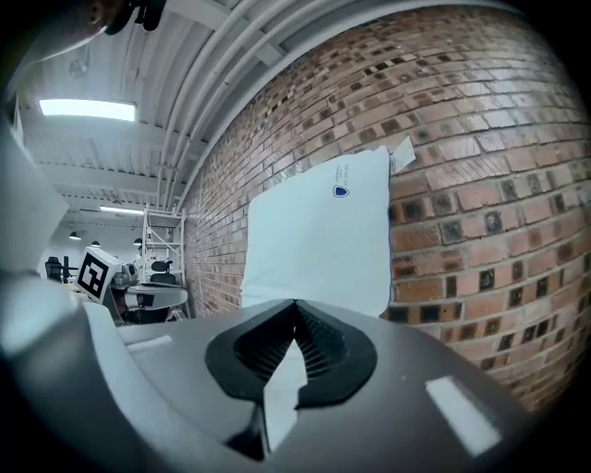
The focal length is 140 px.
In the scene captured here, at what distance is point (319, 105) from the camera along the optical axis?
1.441 ft

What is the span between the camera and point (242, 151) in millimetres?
789

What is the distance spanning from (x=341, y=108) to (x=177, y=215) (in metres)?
2.56

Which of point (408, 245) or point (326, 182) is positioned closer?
point (326, 182)

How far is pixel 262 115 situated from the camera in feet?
2.26

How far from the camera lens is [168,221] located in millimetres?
1894

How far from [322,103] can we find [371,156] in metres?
0.41

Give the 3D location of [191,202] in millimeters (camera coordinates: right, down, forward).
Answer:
(-1488, -411, 1686)

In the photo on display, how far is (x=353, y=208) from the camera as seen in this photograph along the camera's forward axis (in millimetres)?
216

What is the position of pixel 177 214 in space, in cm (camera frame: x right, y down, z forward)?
(-191.7, -27.3, 184.5)

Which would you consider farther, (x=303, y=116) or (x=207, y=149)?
(x=207, y=149)

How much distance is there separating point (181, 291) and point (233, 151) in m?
1.01

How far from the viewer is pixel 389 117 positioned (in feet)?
0.94

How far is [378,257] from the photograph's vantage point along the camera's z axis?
19.8 cm

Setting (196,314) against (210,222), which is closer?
(210,222)

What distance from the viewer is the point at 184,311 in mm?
1814

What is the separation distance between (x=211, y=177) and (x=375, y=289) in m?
1.43

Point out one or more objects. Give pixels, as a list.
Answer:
- cushion (319, 241)
